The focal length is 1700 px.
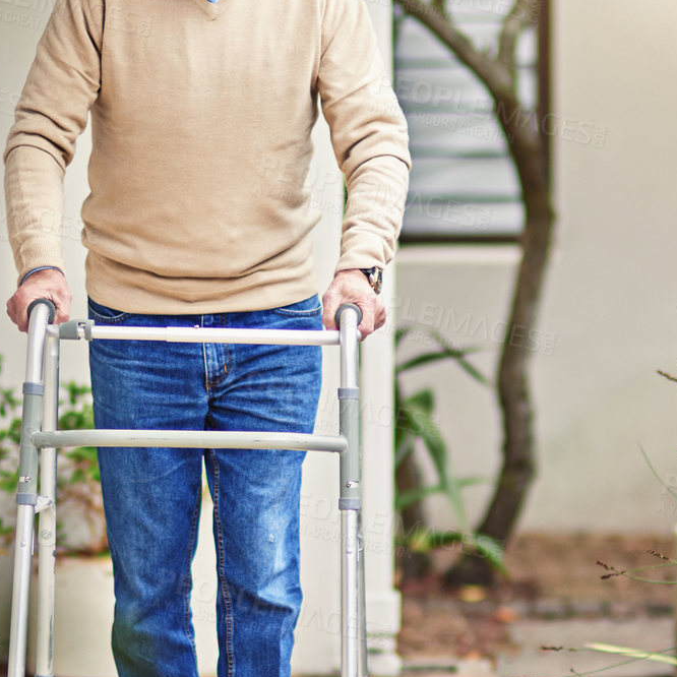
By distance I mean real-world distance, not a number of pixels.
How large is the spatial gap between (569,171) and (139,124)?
4692mm

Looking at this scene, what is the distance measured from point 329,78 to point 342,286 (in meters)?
0.41

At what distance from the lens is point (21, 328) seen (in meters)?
2.60

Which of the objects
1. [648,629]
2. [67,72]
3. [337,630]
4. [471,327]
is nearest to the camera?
[67,72]

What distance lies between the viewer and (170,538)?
116 inches

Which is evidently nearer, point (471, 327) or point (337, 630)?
point (337, 630)

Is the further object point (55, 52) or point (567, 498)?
point (567, 498)

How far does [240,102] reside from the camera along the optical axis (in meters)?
2.84

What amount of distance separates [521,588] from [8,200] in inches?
158

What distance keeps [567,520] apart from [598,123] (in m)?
1.71

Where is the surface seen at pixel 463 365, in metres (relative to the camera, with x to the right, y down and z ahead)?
(0.44, 0.10, 6.07)

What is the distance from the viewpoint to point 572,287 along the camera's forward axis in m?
7.36

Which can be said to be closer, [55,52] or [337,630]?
[55,52]

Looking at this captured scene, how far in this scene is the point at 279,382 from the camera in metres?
2.90

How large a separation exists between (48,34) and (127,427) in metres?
0.68

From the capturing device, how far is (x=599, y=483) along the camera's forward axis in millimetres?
7427

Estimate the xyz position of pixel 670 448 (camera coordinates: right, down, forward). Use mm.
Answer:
(1418, 473, 7429)

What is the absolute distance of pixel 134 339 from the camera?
9.03 feet

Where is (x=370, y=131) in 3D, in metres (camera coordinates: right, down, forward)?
(0.05, -0.35, 2.91)

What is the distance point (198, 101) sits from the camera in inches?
111

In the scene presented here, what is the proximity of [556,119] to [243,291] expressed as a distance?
15.2 ft

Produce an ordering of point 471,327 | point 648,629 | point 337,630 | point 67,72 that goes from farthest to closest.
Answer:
point 471,327
point 648,629
point 337,630
point 67,72

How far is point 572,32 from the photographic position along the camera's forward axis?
7256 mm
